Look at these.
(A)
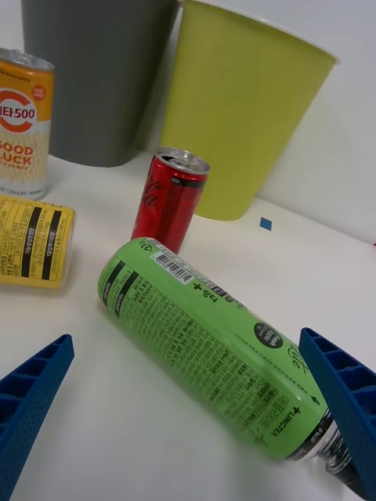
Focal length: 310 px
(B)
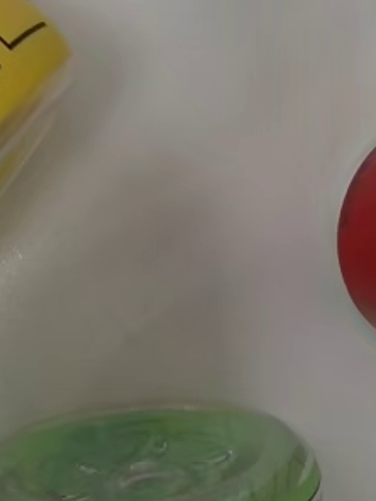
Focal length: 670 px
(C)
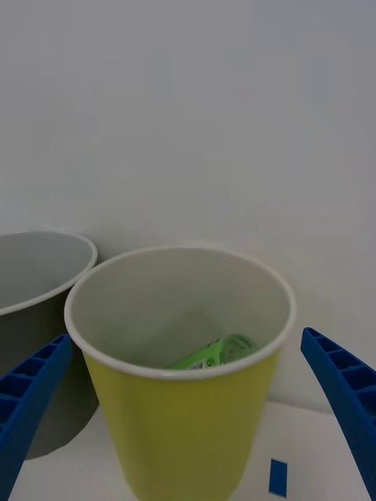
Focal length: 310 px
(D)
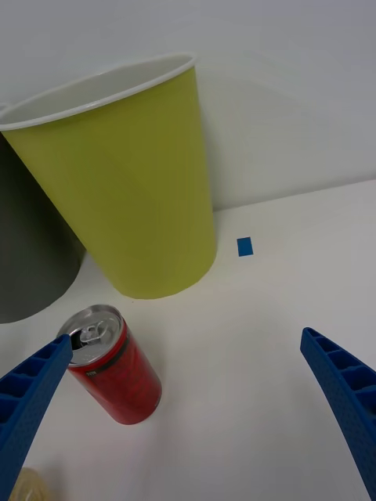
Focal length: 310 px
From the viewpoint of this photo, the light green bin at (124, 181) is 0.268m away.
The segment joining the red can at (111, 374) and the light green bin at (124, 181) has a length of 0.157m.
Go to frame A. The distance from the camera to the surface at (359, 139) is 0.494m.
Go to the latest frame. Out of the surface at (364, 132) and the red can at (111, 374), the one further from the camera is the surface at (364, 132).
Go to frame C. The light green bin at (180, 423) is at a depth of 0.232m.
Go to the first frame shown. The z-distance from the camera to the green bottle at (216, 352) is 0.180m.
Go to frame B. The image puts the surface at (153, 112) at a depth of 0.143m.
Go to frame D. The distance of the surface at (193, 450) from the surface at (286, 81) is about 0.417m.
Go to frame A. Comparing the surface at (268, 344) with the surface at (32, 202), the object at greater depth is the surface at (32, 202).
